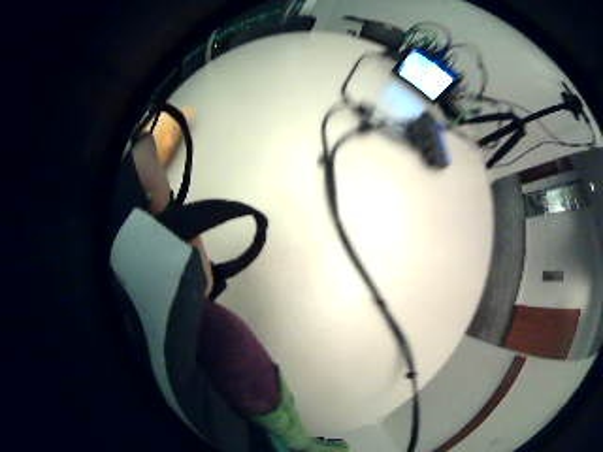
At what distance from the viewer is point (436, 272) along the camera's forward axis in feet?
0.627

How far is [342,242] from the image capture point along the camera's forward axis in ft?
0.527

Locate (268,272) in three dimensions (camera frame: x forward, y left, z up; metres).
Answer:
(0.132, 0.083, -0.043)

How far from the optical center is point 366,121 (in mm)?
181

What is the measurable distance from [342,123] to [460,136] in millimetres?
300

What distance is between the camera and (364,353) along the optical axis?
15.0 centimetres

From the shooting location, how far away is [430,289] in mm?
185

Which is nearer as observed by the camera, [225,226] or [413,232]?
[225,226]

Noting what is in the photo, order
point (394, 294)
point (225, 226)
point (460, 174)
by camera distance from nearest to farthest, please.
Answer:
point (225, 226) → point (394, 294) → point (460, 174)

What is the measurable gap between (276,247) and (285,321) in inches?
3.04

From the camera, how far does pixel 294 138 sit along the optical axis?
0.517 ft

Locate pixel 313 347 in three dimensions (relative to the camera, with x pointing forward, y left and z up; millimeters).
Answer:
(135, 45, -134)

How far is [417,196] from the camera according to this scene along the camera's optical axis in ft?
0.649

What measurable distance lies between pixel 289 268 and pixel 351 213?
8.7cm

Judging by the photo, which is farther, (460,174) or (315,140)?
(460,174)

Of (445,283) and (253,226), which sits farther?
(445,283)

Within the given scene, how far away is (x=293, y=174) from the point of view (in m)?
0.153

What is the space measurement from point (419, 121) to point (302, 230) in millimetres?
236

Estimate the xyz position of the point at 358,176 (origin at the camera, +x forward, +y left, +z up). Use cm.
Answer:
(17.7, -0.6, 6.1)

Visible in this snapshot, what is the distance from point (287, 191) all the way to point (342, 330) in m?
0.163

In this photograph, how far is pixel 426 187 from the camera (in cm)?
20.6

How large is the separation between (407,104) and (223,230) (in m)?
0.367

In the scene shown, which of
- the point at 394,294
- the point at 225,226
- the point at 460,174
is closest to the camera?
the point at 225,226
